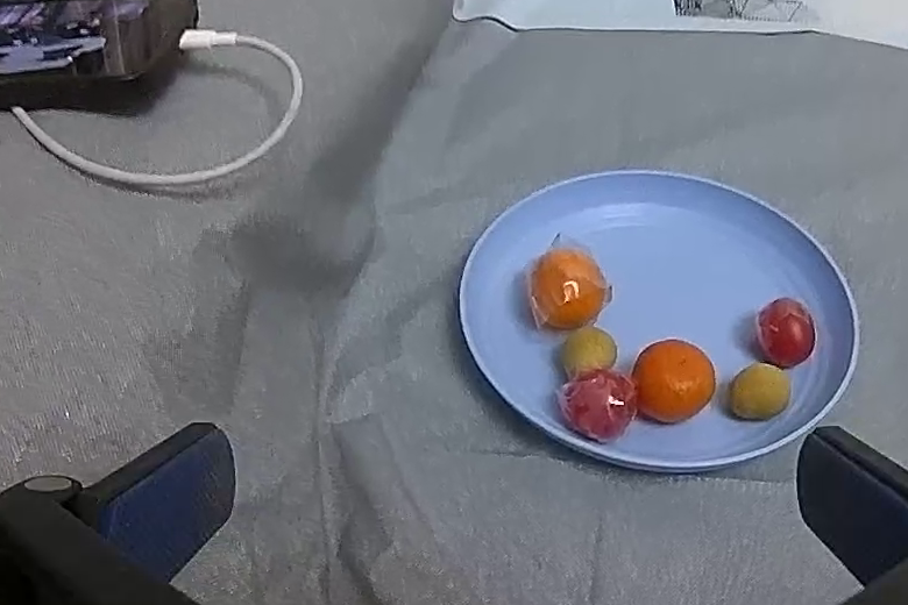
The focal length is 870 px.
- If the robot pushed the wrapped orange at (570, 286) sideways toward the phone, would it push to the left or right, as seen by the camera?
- left
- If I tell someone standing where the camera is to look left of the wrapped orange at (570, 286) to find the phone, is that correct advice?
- yes
